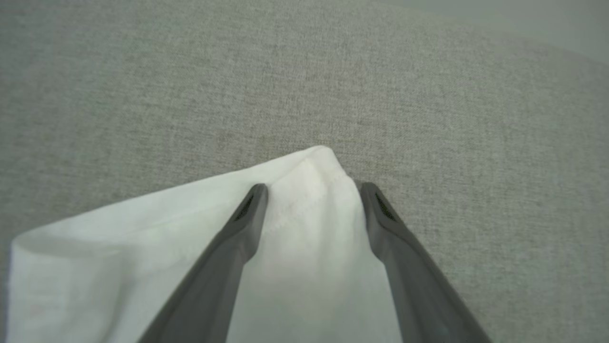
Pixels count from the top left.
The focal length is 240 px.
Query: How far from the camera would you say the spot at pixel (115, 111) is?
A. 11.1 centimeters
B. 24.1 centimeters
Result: A. 11.1 centimeters
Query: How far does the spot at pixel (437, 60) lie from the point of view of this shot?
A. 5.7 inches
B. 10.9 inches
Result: A. 5.7 inches
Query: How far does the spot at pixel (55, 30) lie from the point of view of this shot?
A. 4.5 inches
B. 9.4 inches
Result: A. 4.5 inches
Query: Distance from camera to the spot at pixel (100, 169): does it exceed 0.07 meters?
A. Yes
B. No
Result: A. Yes
